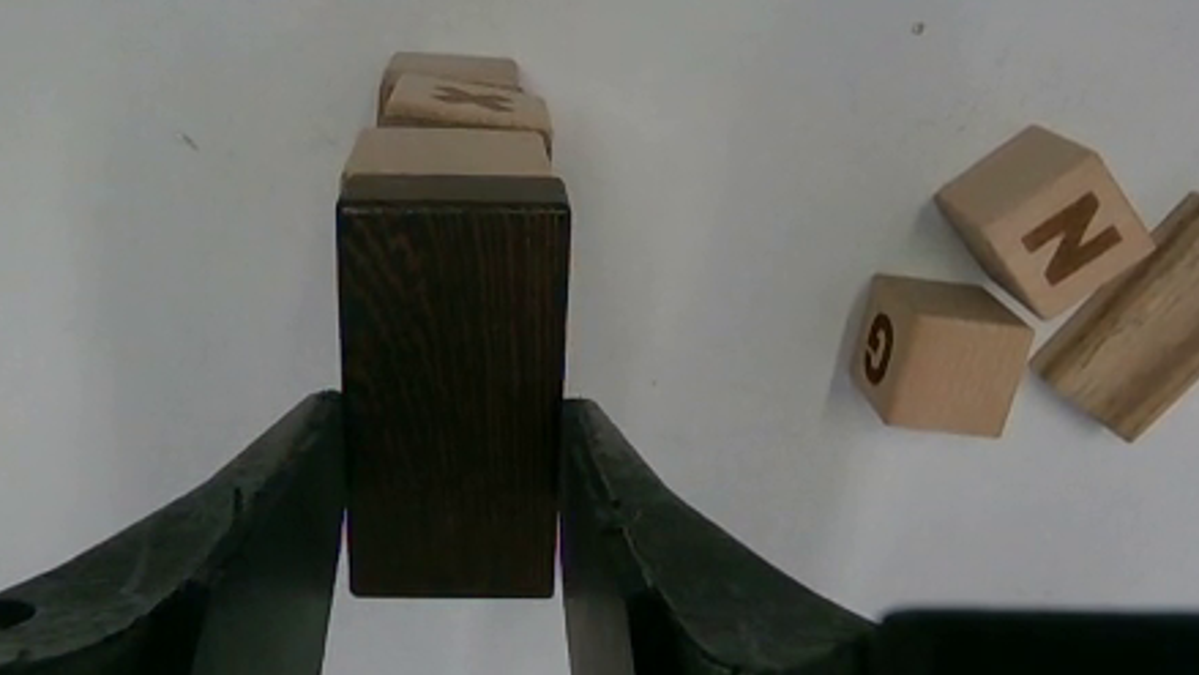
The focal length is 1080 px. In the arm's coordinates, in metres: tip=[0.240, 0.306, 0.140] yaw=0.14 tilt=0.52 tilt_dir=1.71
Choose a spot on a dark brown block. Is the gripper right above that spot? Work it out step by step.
Dark brown block: at (454, 353)
Where the gripper would land: (450, 419)
Gap right in the image ~ 0.001 m
Gap up in the image ~ 0.011 m
Image right, in the arm's axes = (cos(yaw), sin(yaw)) = (cos(0.14), sin(0.14)) = (0.990, 0.140)
Image up, in the arm's axes = (-sin(yaw), cos(yaw)) = (-0.140, 0.990)
Move = gap right * image right + gap up * image up = 0.001 * (0.990, 0.140) + 0.011 * (-0.140, 0.990) = (-0.001, 0.011) m
Target = tip + move = (0.240, 0.306) + (-0.001, 0.011) = (0.239, 0.317) m
Distance to move = sqrt((-0.001)**2 + 0.011**2) = 0.011 m
Lined up (within 0.02 m)? 0.011 < 0.02, so yes
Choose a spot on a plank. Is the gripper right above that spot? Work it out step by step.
Plank: at (1173, 312)
Where the gripper would land: (450, 419)
Gap right in the image ~ 0.175 m
Gap up in the image ~ -0.030 m, ignoring height (the point only appears above the landing spot because of the viewpoint)
Image right, in the arm's axes = (cos(yaw), sin(yaw)) = (cos(0.14), sin(0.14)) = (0.990, 0.140)
Image up, in the arm's axes = (-sin(yaw), cos(yaw)) = (-0.140, 0.990)
Move = gap right * image right + gap up * image up = 0.175 * (0.990, 0.140) + (-0.030) * (-0.140, 0.990) = (0.177, -0.005) m
Target = tip + move = (0.240, 0.306) + (0.177, -0.005) = (0.417, 0.301) m
Distance to move = sqrt(0.177**2 + (-0.005)**2) = 0.177 m
Lined up (within 0.02 m)? 0.177 >= 0.02, so no
